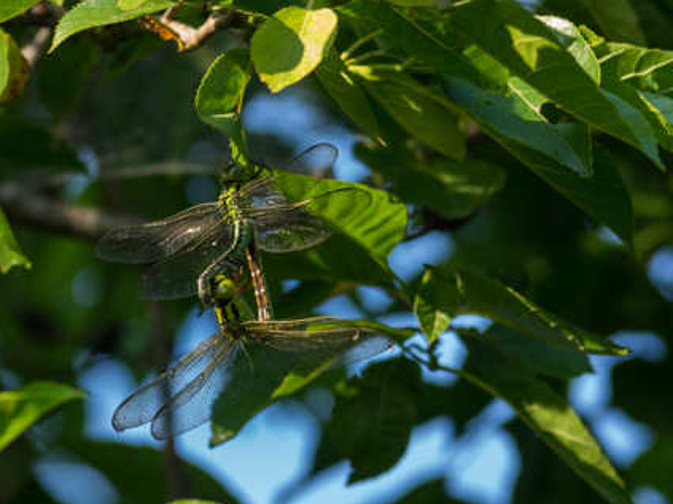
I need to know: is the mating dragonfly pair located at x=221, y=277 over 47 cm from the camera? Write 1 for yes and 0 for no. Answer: 1
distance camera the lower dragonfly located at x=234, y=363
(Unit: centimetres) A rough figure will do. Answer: About 66 cm.
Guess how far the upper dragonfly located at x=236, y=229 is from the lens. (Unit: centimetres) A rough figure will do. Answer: About 64 cm.
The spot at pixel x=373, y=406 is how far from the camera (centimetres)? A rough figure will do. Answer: About 74 cm.
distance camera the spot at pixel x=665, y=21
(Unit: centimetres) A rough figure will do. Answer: About 74 cm.
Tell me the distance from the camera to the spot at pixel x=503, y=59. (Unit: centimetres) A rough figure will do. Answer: About 57 cm.
